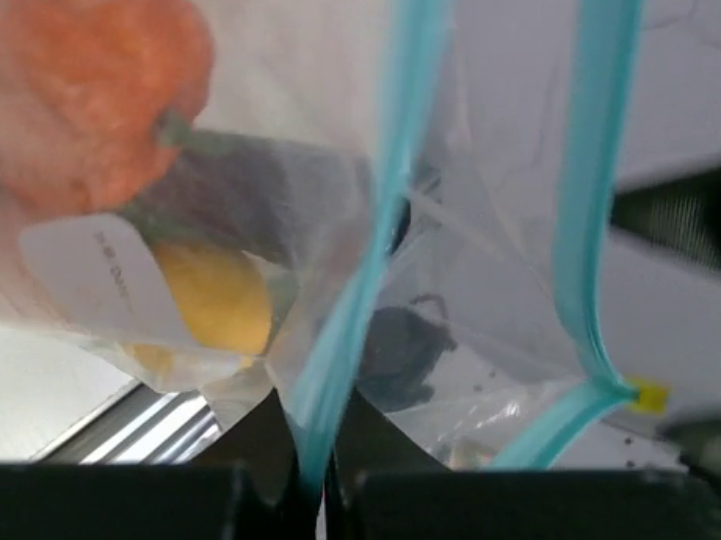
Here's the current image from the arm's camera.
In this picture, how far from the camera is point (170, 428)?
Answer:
46.4 centimeters
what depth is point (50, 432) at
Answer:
37.2 centimeters
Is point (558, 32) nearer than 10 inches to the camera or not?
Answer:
nope
